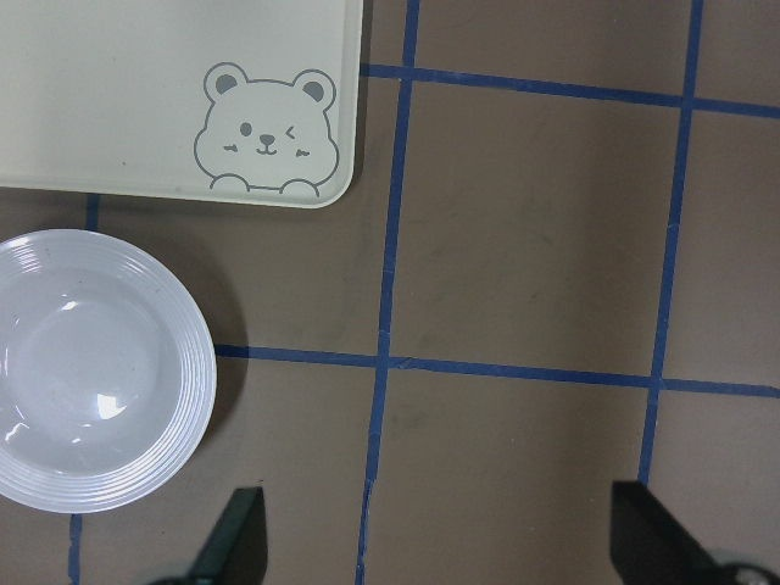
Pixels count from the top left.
Operator: Would the white round plate seen at x=110, y=365 remain out ahead of the end effector after it moves 70 centimeters forward? (Y/N)
Robot: N
Operator: In which direction and by how much should the end effector translate sideways to align with the white round plate seen at x=110, y=365?
Robot: 24.4 centimeters to the left
